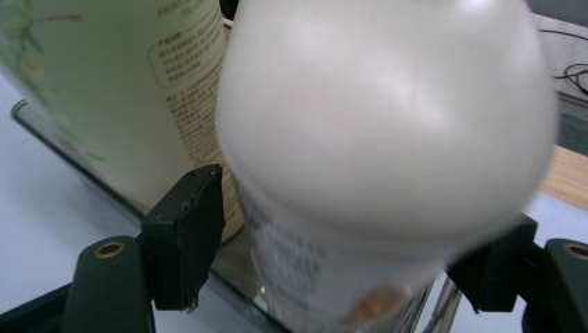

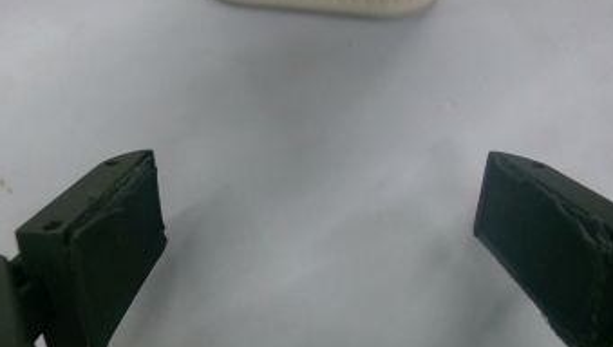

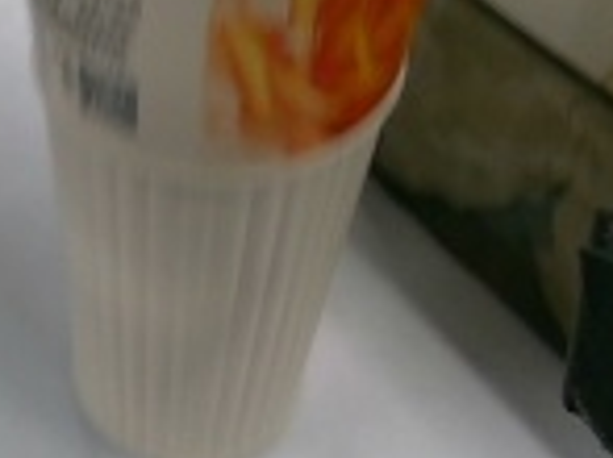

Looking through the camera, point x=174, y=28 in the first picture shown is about 9 cm away.
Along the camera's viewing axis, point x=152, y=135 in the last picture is 13 cm out.
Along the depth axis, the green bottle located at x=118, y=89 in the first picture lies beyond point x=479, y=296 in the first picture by 2 cm.
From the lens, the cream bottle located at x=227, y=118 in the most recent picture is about 13 cm away.
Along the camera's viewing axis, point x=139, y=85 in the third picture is 12 cm out.
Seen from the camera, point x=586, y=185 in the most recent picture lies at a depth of 21 cm.
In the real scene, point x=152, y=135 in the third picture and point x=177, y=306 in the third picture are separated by 4 cm, point to point.
